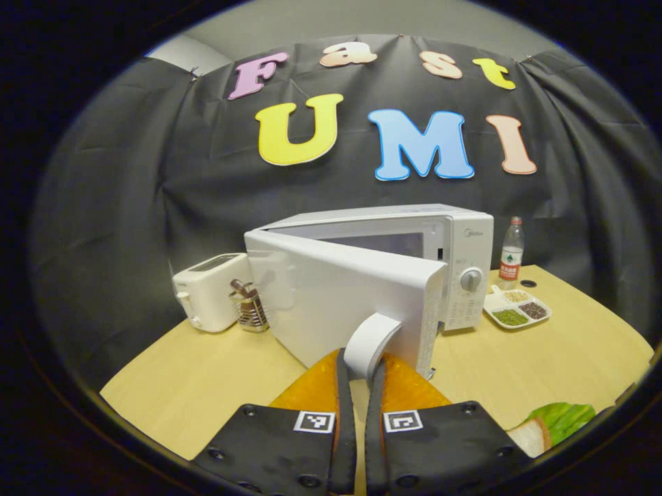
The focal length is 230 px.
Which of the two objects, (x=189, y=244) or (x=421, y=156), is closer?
(x=421, y=156)

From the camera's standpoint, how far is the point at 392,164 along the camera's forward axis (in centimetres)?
67.2

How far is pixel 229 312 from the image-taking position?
524mm

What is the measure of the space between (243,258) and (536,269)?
1.03 m

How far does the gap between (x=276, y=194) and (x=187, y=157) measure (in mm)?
524

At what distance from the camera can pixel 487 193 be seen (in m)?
0.62

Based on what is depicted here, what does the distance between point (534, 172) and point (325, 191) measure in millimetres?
861

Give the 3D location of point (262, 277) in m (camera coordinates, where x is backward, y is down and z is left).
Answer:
(-0.342, 0.054, 0.112)

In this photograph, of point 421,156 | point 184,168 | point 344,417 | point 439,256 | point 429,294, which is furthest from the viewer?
point 184,168

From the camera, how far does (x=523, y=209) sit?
592 millimetres

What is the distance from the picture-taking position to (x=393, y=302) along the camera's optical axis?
0.12m

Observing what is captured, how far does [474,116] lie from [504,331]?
2.820ft

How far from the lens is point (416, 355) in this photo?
4.61 inches

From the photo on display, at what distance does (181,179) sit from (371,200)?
828 millimetres

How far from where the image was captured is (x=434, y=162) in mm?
646

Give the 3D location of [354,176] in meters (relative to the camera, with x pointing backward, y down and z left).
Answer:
(-0.703, -0.276, -0.073)

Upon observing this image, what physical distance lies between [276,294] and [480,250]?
337 mm

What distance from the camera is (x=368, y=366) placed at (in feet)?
0.34

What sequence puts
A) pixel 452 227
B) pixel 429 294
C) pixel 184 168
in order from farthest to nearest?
pixel 184 168
pixel 452 227
pixel 429 294

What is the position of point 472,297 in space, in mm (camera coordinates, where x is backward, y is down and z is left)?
(-340, 105, -261)

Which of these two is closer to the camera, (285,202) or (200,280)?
(200,280)

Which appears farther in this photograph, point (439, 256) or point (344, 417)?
point (439, 256)

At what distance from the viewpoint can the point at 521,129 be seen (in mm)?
526
